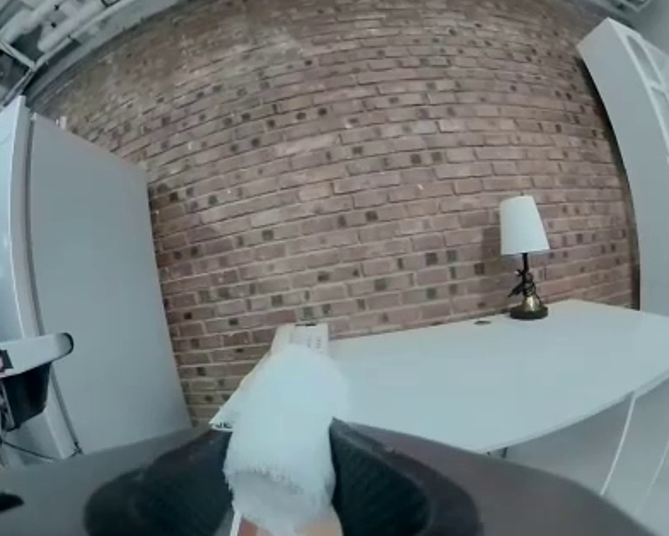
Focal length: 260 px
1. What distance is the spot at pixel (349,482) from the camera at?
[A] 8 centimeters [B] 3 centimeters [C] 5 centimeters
[A] 8 centimeters
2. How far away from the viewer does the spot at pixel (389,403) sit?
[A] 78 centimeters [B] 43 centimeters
[B] 43 centimeters
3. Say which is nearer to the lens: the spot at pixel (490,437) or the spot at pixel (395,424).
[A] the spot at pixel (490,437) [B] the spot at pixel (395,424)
[A] the spot at pixel (490,437)
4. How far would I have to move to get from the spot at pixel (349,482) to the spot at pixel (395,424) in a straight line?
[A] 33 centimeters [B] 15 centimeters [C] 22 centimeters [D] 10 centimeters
[A] 33 centimeters
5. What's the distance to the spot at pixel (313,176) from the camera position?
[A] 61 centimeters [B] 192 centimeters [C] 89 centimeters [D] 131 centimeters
[C] 89 centimeters
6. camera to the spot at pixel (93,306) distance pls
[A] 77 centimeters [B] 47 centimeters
[B] 47 centimeters
